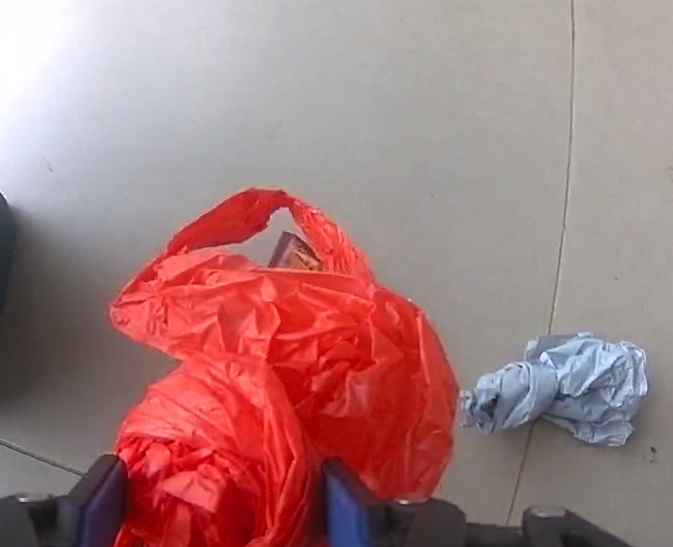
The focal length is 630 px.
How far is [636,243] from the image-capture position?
0.456 meters

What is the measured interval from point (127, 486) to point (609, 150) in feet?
1.545

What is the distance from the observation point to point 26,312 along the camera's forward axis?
1.404ft

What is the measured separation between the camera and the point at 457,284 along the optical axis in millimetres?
441

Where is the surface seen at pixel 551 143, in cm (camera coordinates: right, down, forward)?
(17.2, -10.4, 48.0)

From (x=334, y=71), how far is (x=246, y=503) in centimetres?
42.8

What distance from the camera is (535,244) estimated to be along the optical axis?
453 mm

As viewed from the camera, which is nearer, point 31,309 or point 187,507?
point 187,507

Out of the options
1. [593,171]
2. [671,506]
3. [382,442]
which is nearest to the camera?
[382,442]

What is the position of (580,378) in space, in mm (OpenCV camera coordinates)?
(160, 64, 389)

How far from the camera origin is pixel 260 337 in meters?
0.150

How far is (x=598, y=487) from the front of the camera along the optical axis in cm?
39.9

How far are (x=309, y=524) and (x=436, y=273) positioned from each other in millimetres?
334

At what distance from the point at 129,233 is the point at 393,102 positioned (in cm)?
22.5

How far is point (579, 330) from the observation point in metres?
0.433

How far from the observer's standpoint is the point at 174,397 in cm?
13.3

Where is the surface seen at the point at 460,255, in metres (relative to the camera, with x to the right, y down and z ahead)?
(0.088, -0.014, 0.448)

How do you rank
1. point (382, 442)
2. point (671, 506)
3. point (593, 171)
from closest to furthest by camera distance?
1. point (382, 442)
2. point (671, 506)
3. point (593, 171)

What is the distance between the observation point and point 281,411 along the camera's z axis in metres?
0.128

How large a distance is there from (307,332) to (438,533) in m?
0.073

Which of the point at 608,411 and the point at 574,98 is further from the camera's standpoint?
the point at 574,98

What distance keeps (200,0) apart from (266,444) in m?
0.492

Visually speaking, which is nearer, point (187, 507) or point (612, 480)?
point (187, 507)
